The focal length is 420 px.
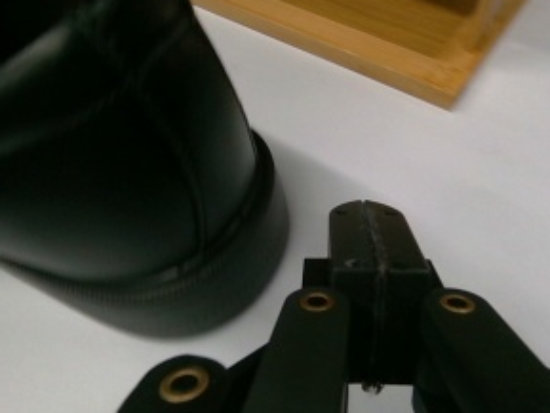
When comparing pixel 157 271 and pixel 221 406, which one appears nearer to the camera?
pixel 221 406

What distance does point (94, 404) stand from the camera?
144 millimetres

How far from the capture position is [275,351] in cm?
6.1

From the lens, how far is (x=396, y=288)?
0.249 ft

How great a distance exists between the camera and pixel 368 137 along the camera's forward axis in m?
0.187

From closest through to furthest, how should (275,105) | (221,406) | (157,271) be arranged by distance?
(221,406), (157,271), (275,105)

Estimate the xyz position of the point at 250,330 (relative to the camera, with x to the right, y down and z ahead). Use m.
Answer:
(-0.008, 0.044, 0.150)

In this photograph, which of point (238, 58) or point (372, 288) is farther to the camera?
point (238, 58)

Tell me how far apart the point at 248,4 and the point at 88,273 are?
0.591ft

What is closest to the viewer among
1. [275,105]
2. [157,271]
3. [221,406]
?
[221,406]

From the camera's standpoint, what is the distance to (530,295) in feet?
0.461

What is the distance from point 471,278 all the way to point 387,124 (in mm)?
81

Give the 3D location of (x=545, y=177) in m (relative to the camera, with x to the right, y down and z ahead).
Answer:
(0.115, -0.012, 0.164)

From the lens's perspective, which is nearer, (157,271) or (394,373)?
(394,373)

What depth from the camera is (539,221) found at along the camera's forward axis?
6.09 inches

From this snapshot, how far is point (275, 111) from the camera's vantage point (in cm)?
20.2

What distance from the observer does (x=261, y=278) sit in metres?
0.150

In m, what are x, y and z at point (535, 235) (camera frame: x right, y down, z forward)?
(0.102, 0.011, 0.152)

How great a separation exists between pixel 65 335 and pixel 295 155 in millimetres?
114

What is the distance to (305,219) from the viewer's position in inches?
6.64

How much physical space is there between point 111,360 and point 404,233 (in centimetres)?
11.6

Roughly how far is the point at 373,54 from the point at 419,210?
0.089 metres

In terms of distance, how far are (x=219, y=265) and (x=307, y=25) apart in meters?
0.154
